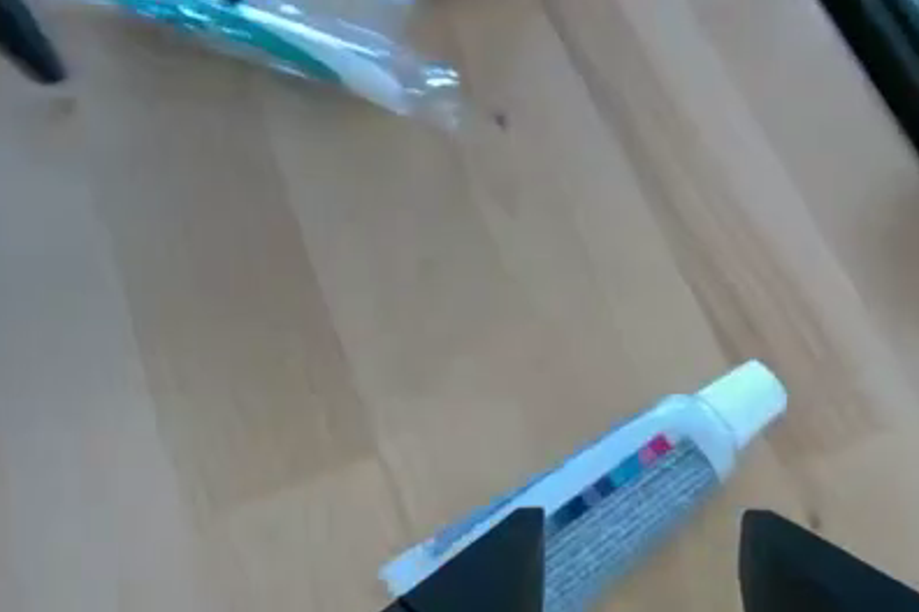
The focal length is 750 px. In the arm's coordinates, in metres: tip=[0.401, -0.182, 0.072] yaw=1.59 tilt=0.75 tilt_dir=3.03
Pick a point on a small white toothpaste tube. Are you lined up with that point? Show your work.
Small white toothpaste tube: at (588, 490)
Where the gripper would land, going straight down: (582, 608)
Offset right in the image ≈ -0.001 m
Offset up in the image ≈ 0.025 m
Image right, in the arm's axes = (cos(yaw), sin(yaw)) = (cos(1.59), sin(1.59)) = (-0.019, 1.000)
Image up, in the arm's axes = (-sin(yaw), cos(yaw)) = (-1.000, -0.019)
Move = offset right × image right + offset up × image up = -0.001 × (-0.019, 1.000) + 0.025 × (-1.000, -0.019) = (-0.025, -0.001) m
New position = tip + move = (0.401, -0.182) + (-0.025, -0.001) = (0.376, -0.183) m
Distance to move = √((-0.025)² + (-0.001)²) = 0.025 m
Lined up (within 0.02 m)? 0.025 ≥ 0.02, so no
